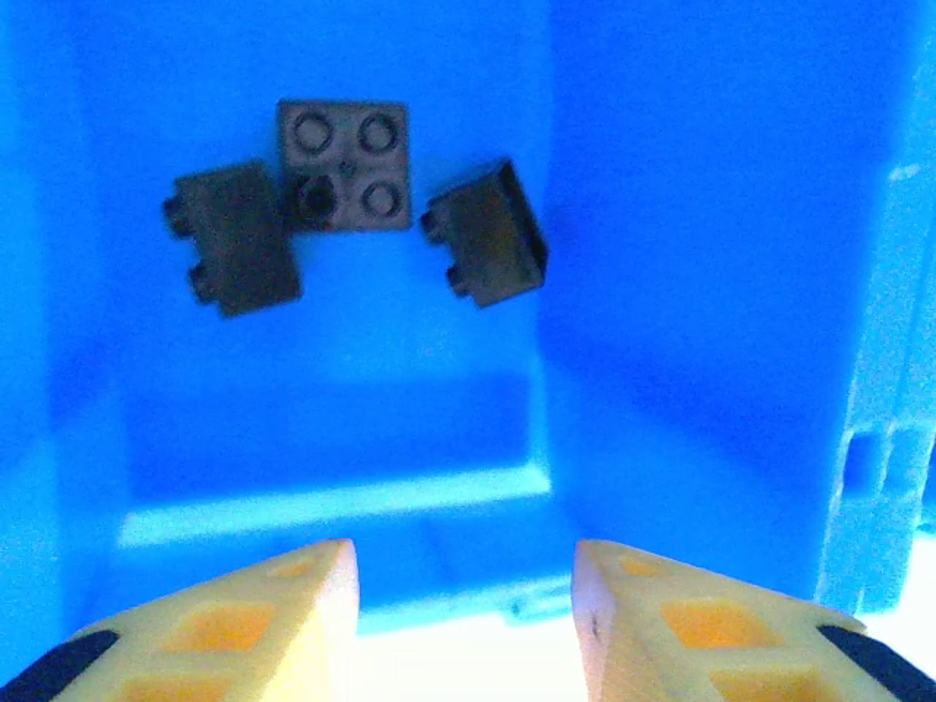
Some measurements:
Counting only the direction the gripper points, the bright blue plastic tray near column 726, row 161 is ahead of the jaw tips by 5.5 cm.
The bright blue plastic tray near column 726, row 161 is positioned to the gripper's right.
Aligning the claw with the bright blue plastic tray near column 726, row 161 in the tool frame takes 5.4 cm to the right and 5.6 cm up.
